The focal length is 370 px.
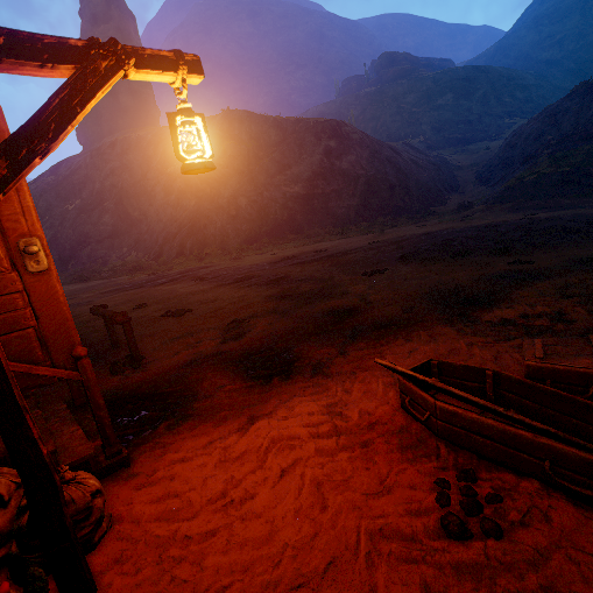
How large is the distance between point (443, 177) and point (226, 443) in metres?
36.0

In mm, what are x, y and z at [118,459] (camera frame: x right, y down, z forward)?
(-1603, 1476, 3403)

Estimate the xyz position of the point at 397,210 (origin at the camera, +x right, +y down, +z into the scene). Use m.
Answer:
(7.87, -6.63, 28.60)

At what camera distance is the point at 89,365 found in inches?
129

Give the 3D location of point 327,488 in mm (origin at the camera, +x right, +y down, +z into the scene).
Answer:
(238, 1422, 2720)

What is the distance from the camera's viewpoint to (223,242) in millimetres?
27512

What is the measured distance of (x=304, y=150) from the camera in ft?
103

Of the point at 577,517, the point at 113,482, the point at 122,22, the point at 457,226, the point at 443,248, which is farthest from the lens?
the point at 122,22

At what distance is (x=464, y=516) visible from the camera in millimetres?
2248

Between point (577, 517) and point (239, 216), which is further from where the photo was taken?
point (239, 216)

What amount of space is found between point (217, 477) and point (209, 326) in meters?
5.05

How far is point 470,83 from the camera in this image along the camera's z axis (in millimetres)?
56377

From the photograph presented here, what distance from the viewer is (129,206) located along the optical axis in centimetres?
3628

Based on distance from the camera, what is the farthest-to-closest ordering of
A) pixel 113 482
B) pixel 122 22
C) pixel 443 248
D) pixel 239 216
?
1. pixel 122 22
2. pixel 239 216
3. pixel 443 248
4. pixel 113 482

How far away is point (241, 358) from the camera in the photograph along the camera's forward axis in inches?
225

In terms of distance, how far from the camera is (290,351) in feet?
18.5

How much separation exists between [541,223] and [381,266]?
25.3 ft

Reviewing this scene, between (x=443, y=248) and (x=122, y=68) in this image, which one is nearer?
(x=122, y=68)

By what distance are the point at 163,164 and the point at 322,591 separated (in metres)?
40.9

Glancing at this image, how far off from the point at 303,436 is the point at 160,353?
4163mm

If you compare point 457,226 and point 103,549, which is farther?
point 457,226

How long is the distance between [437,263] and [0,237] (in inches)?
369

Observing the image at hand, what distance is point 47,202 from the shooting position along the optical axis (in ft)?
130
